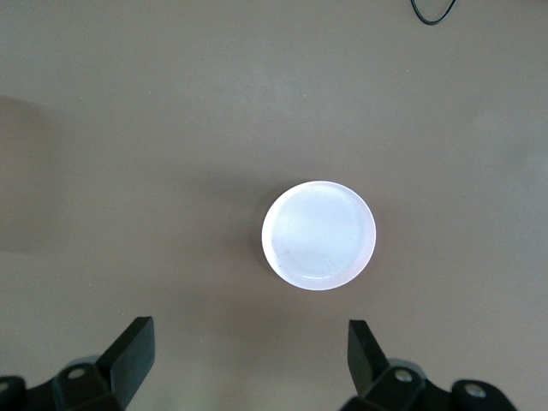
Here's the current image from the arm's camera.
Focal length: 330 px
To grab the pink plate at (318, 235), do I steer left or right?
right

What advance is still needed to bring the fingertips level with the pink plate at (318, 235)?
38.6 centimeters

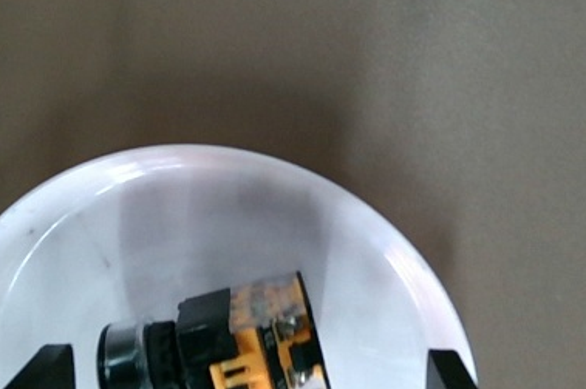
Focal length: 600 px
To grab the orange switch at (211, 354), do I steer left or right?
left

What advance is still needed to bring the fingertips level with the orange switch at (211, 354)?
0.6 centimeters

